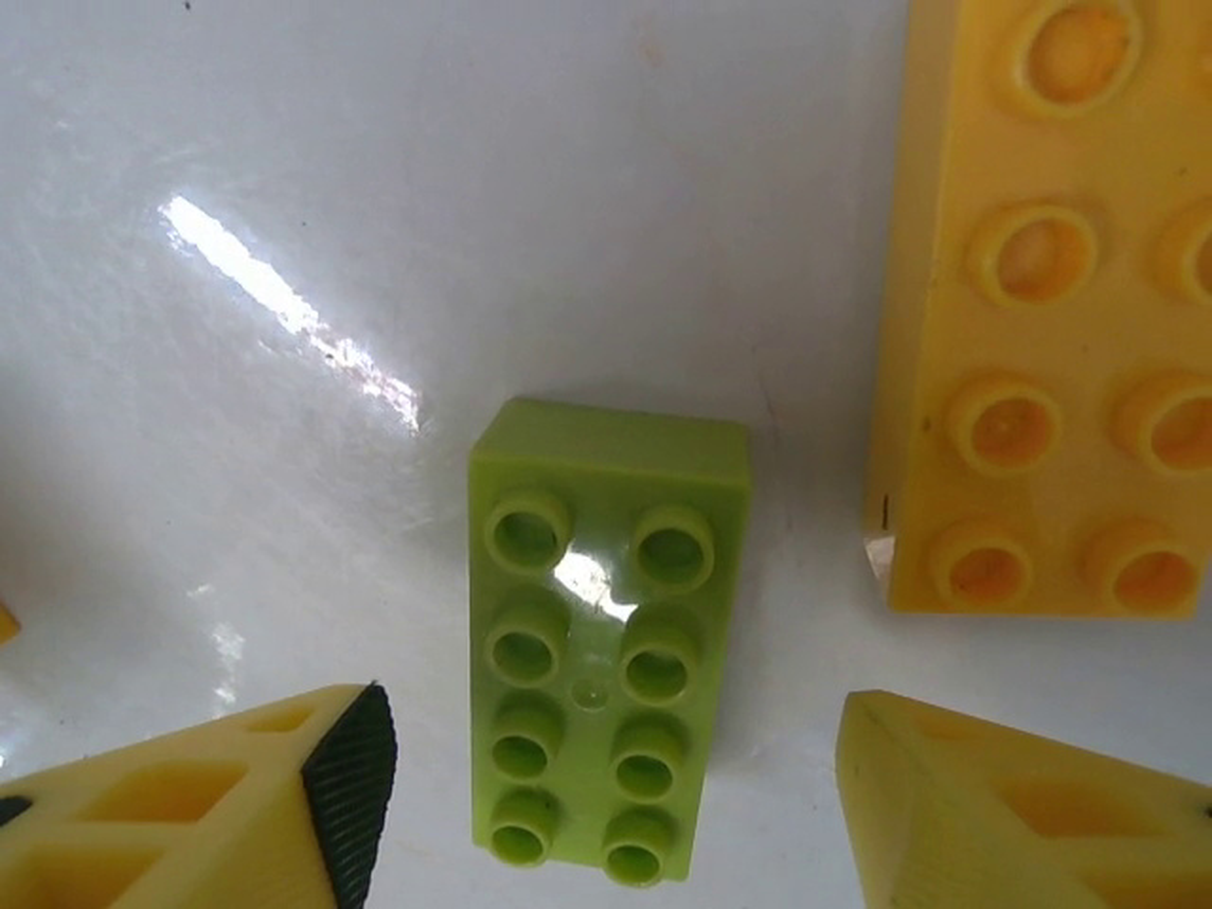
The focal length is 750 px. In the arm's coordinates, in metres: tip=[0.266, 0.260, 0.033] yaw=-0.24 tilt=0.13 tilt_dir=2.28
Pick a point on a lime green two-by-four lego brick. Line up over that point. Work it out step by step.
Lime green two-by-four lego brick: at (606, 692)
Where the gripper would land: (613, 720)
Offset right in the picture ≈ -0.001 m
Offset up in the picture ≈ 0.005 m
Picture right, in the arm's axes = (cos(yaw), sin(yaw)) = (cos(-0.24), sin(-0.24)) = (0.971, -0.238)
Picture up, in the arm's axes = (-sin(yaw), cos(yaw)) = (0.238, 0.971)
Move = offset right · picture right + offset up · picture up = -0.001 · (0.971, -0.238) + 0.005 · (0.238, 0.971) = (0.000, 0.005) m
New position = tip + move = (0.266, 0.260) + (0.000, 0.005) = (0.266, 0.265) m
Length of the move = √(0.000² + 0.005²) = 0.005 m
Lined up already (within 0.02 m)? 0.005 < 0.02, so yes
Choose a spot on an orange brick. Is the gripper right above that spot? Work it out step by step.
Orange brick: at (1051, 303)
Where the gripper would land: (613, 720)
Offset right in the picture ≈ 0.040 m
Offset up in the picture ≈ 0.054 m
Picture right, in the arm's axes = (cos(yaw), sin(yaw)) = (cos(-0.24), sin(-0.24)) = (0.971, -0.238)
Picture up, in the arm's axes = (-sin(yaw), cos(yaw)) = (0.238, 0.971)
Move = offset right · picture right + offset up · picture up = 0.040 · (0.971, -0.238) + 0.054 · (0.238, 0.971) = (0.052, 0.043) m
New position = tip + move = (0.266, 0.260) + (0.052, 0.043) = (0.318, 0.303) m
Length of the move = √(0.052² + 0.043²) = 0.067 m
Lined up (within 0.02 m)? 0.067 ≥ 0.02, so no
